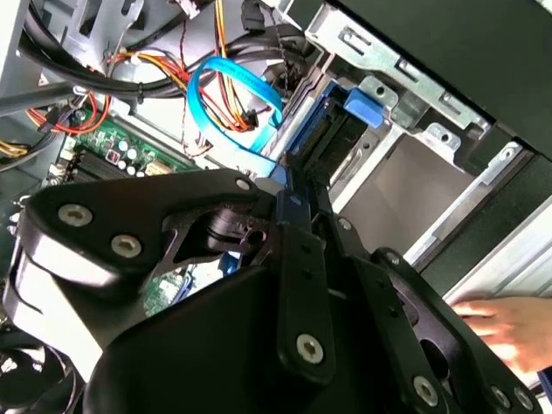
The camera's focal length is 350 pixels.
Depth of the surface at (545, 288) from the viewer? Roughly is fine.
38 cm
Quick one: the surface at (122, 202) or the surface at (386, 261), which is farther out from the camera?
The surface at (386, 261)
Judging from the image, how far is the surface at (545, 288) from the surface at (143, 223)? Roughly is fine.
46 cm
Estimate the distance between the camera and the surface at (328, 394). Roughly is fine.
6 cm
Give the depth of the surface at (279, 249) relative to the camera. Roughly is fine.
9 cm
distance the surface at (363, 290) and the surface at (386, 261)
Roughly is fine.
3 cm
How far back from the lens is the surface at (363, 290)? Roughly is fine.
9 cm
